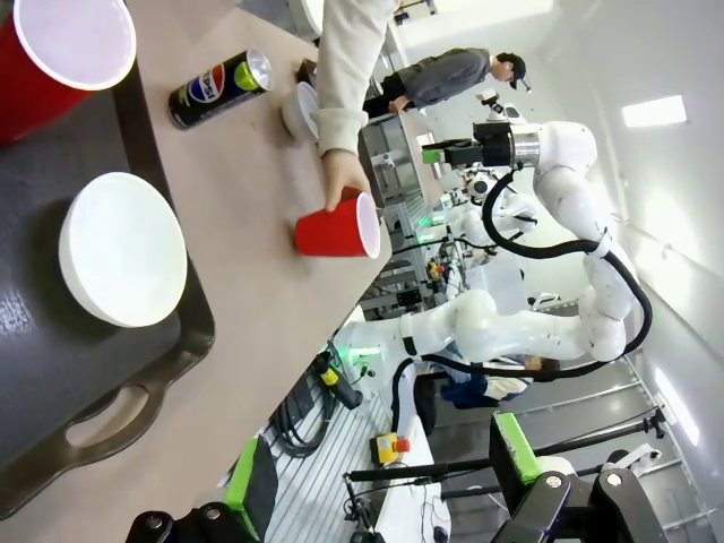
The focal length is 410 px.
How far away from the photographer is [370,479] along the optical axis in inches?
32.48

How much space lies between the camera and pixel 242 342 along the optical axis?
0.48 metres

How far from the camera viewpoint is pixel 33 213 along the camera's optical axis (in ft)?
0.78

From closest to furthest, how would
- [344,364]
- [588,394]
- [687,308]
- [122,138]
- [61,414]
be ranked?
[61,414], [122,138], [344,364], [687,308], [588,394]

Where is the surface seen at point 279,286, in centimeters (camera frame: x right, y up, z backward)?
(-10.6, -0.9, -58.7)

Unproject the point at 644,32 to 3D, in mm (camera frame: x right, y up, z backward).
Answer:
(2301, 1960, -2208)

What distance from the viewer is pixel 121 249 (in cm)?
29.0

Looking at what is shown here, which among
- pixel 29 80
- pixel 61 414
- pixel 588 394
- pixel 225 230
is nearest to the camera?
pixel 29 80

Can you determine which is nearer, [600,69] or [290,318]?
[290,318]

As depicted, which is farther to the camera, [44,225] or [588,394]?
[588,394]

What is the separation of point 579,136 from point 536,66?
4.26m

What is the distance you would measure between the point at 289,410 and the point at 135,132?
61.3cm

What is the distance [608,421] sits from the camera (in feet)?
12.33

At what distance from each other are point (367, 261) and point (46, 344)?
0.80 metres

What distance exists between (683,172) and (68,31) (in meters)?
3.66

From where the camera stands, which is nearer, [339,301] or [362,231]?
[362,231]

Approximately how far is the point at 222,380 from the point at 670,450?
437.1 cm

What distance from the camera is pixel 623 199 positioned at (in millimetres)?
3493

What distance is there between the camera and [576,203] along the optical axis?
0.61 meters

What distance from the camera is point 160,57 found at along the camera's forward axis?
1.312ft

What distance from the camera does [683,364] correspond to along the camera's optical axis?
116.62 inches

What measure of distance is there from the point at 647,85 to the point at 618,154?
95.2 centimetres

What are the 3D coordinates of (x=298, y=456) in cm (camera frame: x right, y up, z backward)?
(-11.3, -36.3, -78.9)
